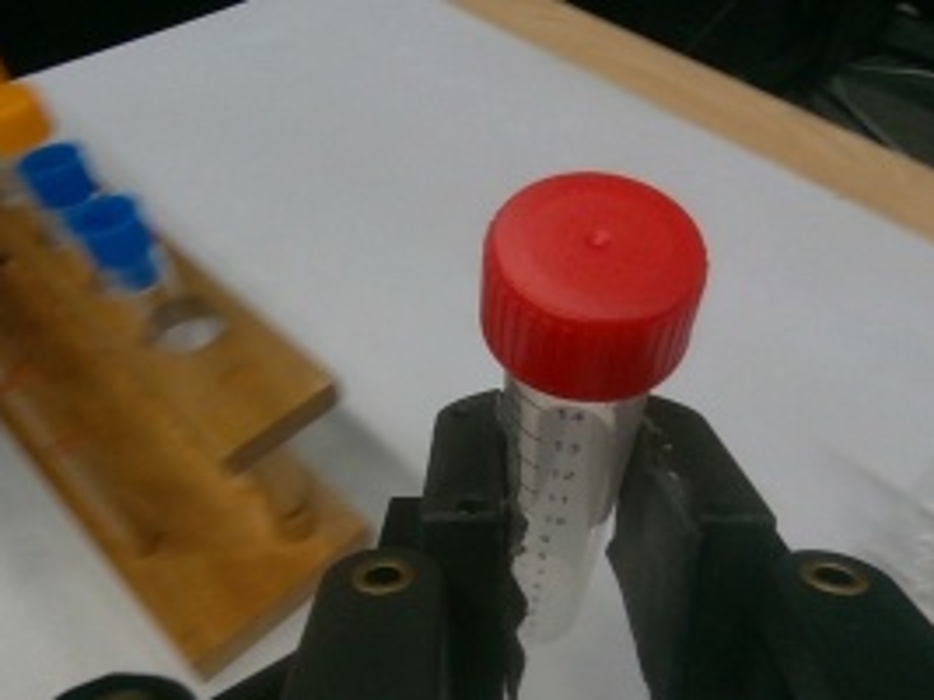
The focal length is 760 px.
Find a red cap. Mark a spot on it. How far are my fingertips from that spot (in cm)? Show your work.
Where the fingertips would meet: at (548, 463), depth ≈ 11.2 cm
Red cap: at (596, 250), depth ≈ 5.7 cm
Ahead = object depth - fingertip depth = 5.7 - 11.2 = -5.5 cm
Right of the fingertips ≈ -0.1 cm
Down from the fingertips ≈ -1.9 cm
Distance = √(ahead² + right² + down²) = √((-5.5)² + (-0.1)² + (-1.9)²) = 5.8 cm
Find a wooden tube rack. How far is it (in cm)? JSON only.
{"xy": [215, 551], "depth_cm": 24.1}
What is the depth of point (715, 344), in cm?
32.2
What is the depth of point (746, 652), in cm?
7.7
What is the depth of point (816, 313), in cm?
33.6
